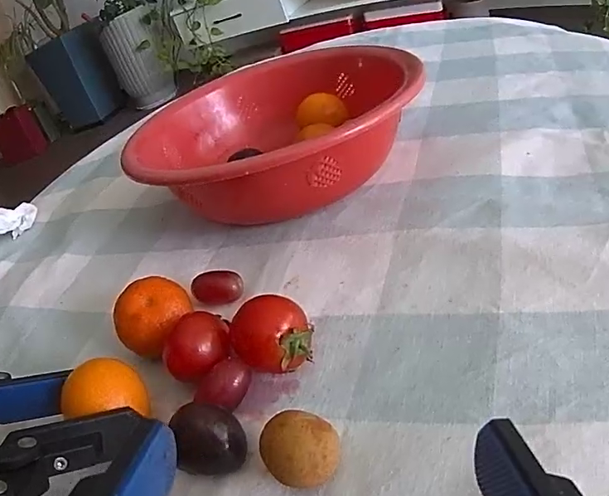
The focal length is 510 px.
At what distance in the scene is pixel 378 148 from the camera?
0.277 meters

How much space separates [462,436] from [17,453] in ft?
0.489

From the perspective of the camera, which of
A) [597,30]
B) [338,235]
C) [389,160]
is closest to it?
[338,235]

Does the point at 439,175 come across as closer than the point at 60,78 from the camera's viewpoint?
Yes

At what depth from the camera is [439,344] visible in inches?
7.72

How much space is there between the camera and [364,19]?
82.82 inches

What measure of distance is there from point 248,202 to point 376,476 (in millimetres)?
159

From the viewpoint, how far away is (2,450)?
13.2 cm

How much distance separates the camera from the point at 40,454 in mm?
141

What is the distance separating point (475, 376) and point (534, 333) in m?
0.031

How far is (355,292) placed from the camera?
23.4cm

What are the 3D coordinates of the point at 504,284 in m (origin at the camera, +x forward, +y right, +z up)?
(0.209, 0.087, -0.015)

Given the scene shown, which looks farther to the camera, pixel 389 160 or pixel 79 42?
pixel 79 42

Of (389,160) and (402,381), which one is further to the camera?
(389,160)

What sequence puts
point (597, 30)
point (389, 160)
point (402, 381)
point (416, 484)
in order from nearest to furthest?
point (416, 484) < point (402, 381) < point (389, 160) < point (597, 30)

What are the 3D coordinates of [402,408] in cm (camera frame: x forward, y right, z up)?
(17.7, 3.6, -5.9)

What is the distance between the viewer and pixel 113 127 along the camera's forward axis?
2409 mm

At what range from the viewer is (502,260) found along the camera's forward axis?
22.0cm

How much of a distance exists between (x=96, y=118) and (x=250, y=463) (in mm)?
2690

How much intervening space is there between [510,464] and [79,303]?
283mm

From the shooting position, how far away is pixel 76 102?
8.046 feet

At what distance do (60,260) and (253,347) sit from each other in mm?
226

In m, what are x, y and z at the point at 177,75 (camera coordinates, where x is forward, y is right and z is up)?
(2.337, -0.619, 0.847)
